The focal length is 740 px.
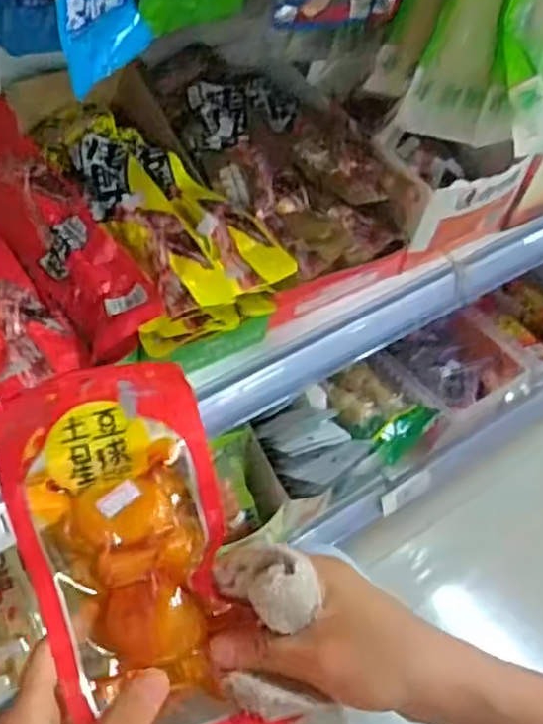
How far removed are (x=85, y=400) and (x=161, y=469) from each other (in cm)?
6.4

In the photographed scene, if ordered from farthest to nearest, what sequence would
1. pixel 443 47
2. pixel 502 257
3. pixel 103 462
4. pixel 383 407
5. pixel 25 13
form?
pixel 383 407 > pixel 502 257 > pixel 443 47 > pixel 25 13 > pixel 103 462

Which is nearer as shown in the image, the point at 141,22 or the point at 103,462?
the point at 103,462

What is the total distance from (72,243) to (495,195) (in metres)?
0.394

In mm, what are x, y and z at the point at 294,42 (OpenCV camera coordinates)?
(14, -250, 617)

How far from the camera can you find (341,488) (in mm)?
933

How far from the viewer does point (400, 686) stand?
0.323 metres

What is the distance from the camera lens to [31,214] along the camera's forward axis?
56.8 centimetres

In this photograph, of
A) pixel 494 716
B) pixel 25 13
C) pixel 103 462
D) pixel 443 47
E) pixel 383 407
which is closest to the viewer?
pixel 494 716

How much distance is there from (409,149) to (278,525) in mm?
410

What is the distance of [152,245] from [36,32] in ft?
0.525

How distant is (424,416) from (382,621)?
62.1 centimetres

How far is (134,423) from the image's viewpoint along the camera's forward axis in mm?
395

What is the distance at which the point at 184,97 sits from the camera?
0.685 meters

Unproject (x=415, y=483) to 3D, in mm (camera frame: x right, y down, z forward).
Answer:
(191, 167, 1014)

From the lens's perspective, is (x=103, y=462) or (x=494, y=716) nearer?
(x=494, y=716)

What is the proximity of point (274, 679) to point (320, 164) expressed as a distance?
1.523 feet

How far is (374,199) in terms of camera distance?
0.654 meters

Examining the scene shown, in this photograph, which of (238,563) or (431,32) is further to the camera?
(431,32)

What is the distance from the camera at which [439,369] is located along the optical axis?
39.29 inches

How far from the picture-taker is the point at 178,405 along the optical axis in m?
0.404

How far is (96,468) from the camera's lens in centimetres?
38.1

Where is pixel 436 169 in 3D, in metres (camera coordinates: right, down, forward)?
(0.151, -0.177, 0.739)
